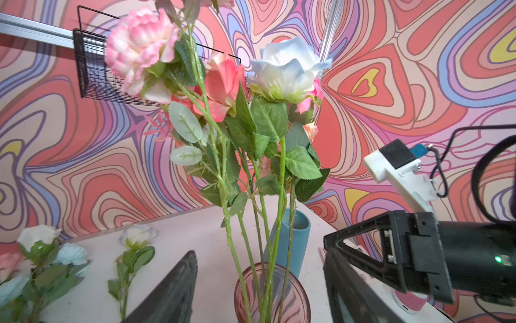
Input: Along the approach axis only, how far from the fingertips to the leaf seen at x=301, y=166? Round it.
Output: Approximately 11 cm.
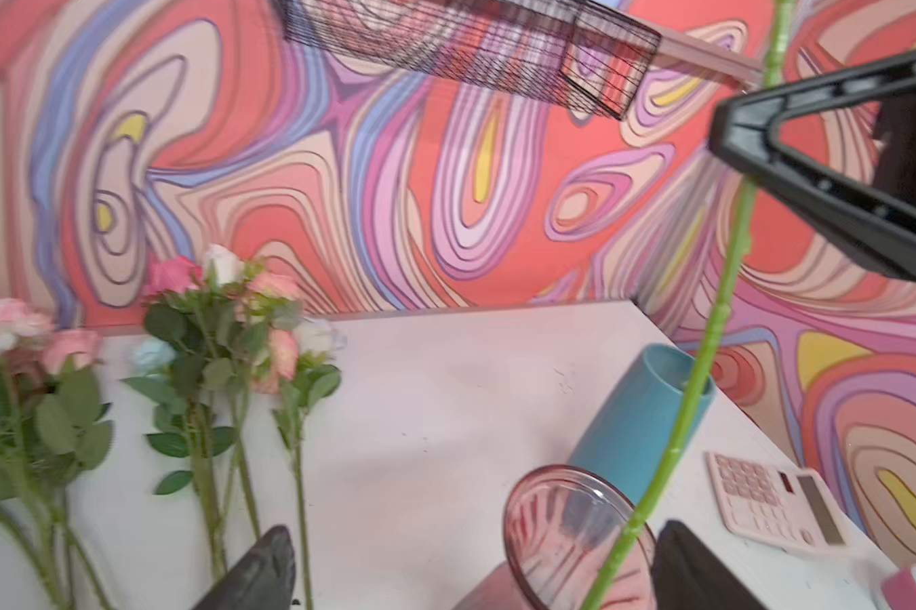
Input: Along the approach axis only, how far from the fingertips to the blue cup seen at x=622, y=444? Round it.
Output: Approximately 27 cm.
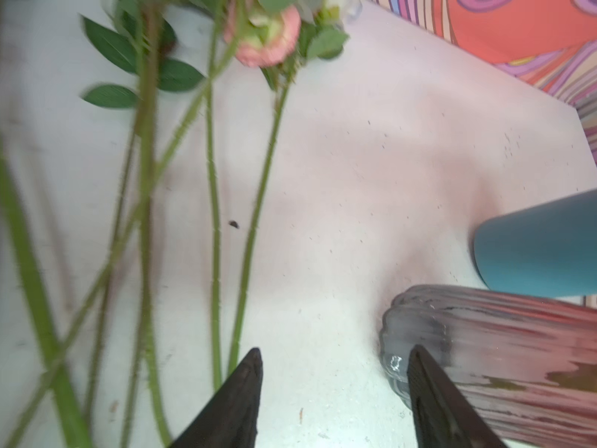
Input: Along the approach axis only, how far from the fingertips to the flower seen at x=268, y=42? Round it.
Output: Approximately 23 cm.
